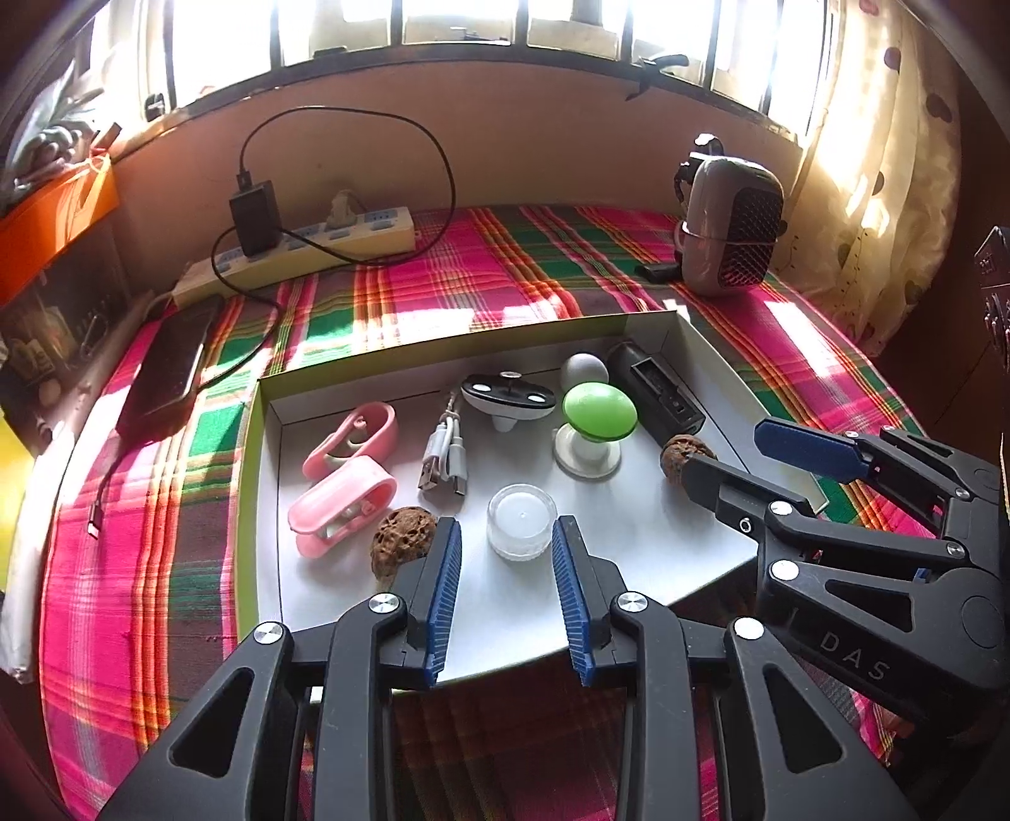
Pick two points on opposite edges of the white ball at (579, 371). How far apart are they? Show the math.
Actual size: about 2.4 cm
Edges: (560, 376), (604, 365)
Size in the image = sqrt((604 - 560)^2 + (376 - 365)^2) = 45 px
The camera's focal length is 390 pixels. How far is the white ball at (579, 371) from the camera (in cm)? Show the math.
Distance from the camera = focal length * actual size / size in the image = 390 * 2.4 / 45 = 20.8 cm
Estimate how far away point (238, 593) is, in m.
0.10
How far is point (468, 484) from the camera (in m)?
0.17
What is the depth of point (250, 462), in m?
0.14
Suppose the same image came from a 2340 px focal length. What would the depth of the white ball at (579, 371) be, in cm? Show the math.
Distance from the camera = focal length * actual size / size in the image = 2340 * 2.4 / 45 = 124.8 cm
